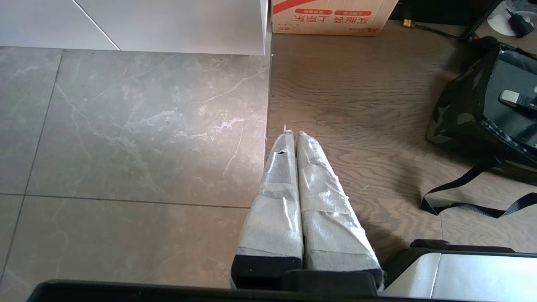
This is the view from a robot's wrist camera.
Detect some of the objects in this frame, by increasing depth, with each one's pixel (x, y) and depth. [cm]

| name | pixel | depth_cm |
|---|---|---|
| white cabinet | [237, 27] | 55.3 |
| camouflage bag | [469, 119] | 56.6 |
| white cabinet | [56, 24] | 56.8 |
| cardboard box | [357, 17] | 70.5 |
| black cable | [468, 33] | 75.3 |
| black power plug | [522, 27] | 75.8 |

